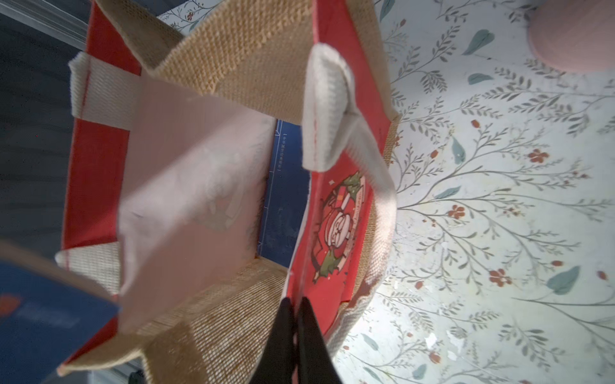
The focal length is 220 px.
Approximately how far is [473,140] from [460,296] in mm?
173

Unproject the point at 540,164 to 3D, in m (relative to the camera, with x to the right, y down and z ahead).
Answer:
(0.259, -0.024, 0.230)

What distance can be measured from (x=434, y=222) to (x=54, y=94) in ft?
2.639

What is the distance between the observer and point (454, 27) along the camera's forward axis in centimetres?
26.4

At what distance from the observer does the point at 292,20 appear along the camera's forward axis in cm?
7.5

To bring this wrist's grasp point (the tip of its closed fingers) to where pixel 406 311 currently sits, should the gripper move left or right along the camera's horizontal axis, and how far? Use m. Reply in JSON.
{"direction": "right", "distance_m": 0.137}

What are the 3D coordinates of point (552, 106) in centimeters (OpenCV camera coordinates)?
(26.9, -8.1, 22.8)

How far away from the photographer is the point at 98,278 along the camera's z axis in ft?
0.508

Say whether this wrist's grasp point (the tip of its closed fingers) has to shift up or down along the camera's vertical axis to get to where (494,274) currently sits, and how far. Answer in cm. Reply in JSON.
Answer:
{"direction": "down", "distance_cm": 4.0}

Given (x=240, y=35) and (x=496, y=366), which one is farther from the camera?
(x=496, y=366)

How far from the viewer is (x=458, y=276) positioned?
255mm

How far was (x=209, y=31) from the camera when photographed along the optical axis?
0.073 meters

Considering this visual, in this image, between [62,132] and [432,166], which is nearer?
[432,166]

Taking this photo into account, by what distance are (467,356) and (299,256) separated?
296 mm

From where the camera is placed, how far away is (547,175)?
0.747ft

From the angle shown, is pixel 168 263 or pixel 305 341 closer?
pixel 305 341

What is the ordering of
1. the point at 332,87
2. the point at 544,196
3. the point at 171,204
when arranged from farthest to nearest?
the point at 544,196, the point at 171,204, the point at 332,87

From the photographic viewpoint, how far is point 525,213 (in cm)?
23.4

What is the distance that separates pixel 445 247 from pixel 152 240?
314mm

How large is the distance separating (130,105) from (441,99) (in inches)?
12.65

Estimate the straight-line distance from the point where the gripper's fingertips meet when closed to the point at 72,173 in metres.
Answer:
0.161

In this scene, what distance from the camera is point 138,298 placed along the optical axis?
0.181m

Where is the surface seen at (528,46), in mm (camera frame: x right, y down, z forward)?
(253, -146, 237)

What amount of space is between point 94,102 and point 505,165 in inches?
14.85

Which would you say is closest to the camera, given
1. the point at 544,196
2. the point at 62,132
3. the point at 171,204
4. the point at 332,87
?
the point at 332,87

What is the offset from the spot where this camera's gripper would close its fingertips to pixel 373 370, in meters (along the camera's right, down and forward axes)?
(0.099, 0.176, 0.193)

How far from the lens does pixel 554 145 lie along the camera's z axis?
22.6cm
